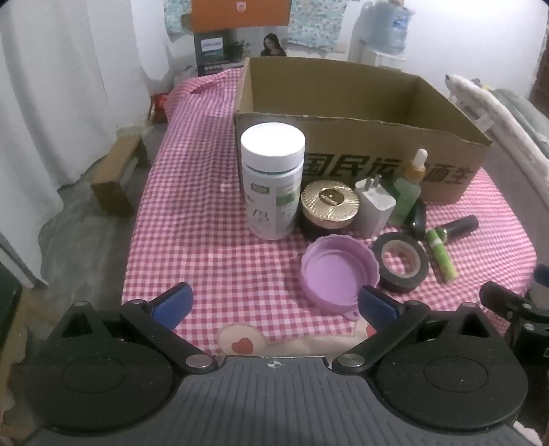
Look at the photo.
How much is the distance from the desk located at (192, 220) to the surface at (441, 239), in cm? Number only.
28.9
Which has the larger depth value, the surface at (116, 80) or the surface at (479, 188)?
surface at (116, 80)
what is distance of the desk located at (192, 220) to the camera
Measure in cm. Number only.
28.1
